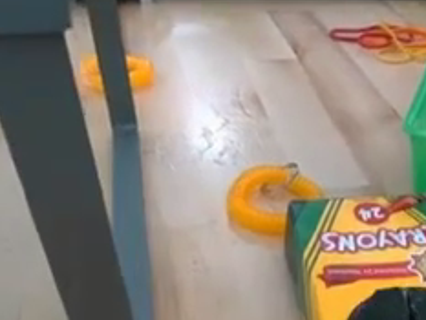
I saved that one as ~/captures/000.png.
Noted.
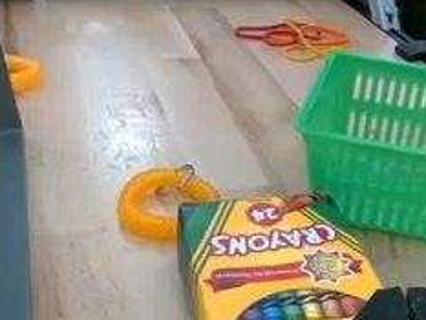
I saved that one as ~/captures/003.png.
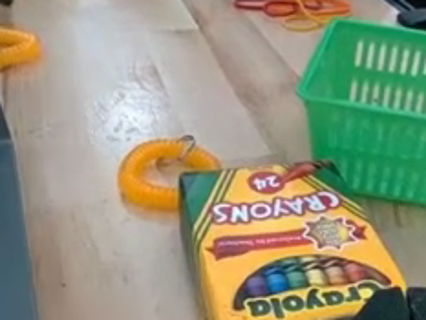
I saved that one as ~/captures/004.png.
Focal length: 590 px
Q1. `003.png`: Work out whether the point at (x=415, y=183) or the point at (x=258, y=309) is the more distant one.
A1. point at (x=415, y=183)

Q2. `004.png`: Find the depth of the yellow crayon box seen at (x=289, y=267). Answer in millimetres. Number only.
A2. 219

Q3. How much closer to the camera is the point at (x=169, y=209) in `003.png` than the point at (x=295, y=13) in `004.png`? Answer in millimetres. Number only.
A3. 214

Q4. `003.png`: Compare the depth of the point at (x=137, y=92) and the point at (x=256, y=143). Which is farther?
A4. point at (x=137, y=92)

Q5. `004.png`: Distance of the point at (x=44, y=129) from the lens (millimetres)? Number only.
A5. 358

